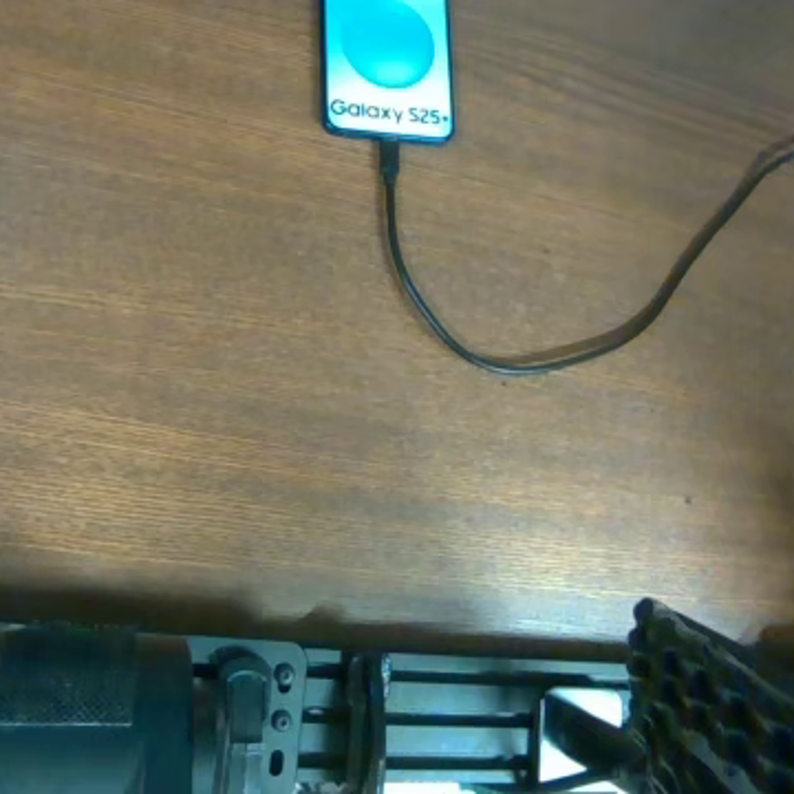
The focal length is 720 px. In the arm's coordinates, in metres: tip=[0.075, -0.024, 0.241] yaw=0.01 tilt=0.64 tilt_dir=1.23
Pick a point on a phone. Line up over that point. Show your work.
Phone: pixel (389, 65)
Where the gripper would land: (159, 540)
Gap right in the picture ≈ 0.114 m
Gap up in the picture ≈ 0.259 m
Picture right, in the arm's axes = (cos(yaw), sin(yaw)) = (cos(0.01), sin(0.01)) = (1.000, 0.010)
Picture up, in the arm's axes = (-sin(yaw), cos(yaw)) = (-0.010, 1.000)
Move = gap right * picture right + gap up * picture up = 0.114 * (1.000, 0.010) + 0.259 * (-0.010, 1.000) = (0.111, 0.260) m
Target = tip + move = (0.075, -0.024) + (0.111, 0.260) = (0.186, 0.236) m
Distance to move = sqrt(0.111^2 + 0.260^2) = 0.283 m
Lined up before the move (within 0.02 m)? 0.283 >= 0.02, so no
